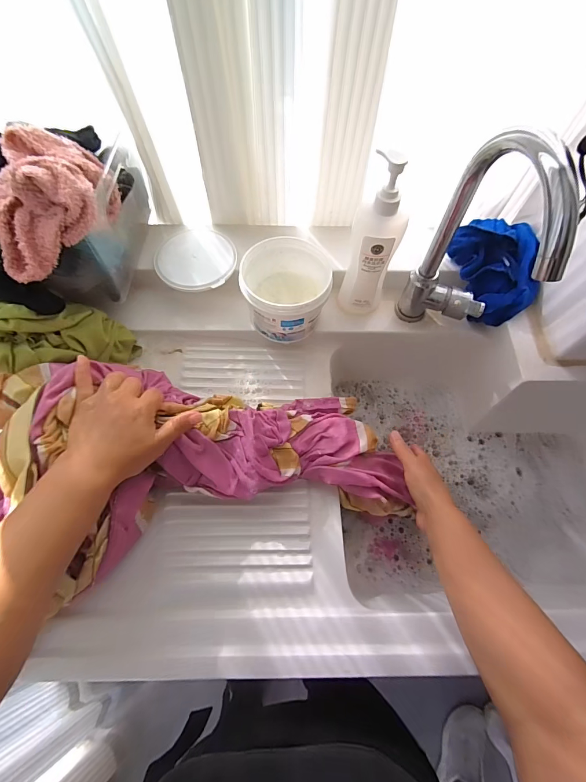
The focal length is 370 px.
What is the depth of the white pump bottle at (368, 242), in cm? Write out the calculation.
Edge pixels: (401, 153), (352, 314)
Real size: about 22.4 cm
Size in pixels = sqrt((401 - 352)^2 + (314 - 153)^2) = 168 px
Distance from the camera = focal length * real size / size in pixels = 370 * 22.4 / 168 = 49.3 cm
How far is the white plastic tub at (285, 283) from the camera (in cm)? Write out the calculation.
Edge pixels: (285, 236), (285, 343)
Real size: about 15.9 cm
Size in pixels = 343 - 236 = 107 px
Distance from the camera = focal length * real size / size in pixels = 370 * 15.9 / 107 = 55.0 cm
